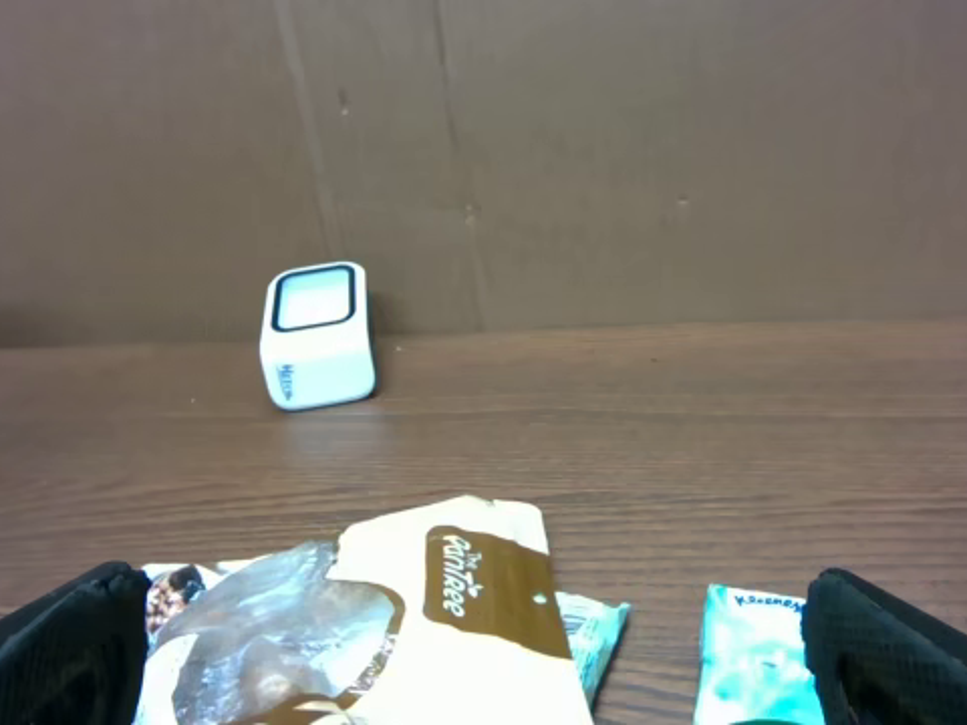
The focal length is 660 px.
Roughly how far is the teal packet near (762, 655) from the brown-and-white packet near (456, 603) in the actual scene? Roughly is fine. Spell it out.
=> one hundred twenty-five millimetres
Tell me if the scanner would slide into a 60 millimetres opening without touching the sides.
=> no
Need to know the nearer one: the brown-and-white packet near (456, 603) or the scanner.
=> the brown-and-white packet
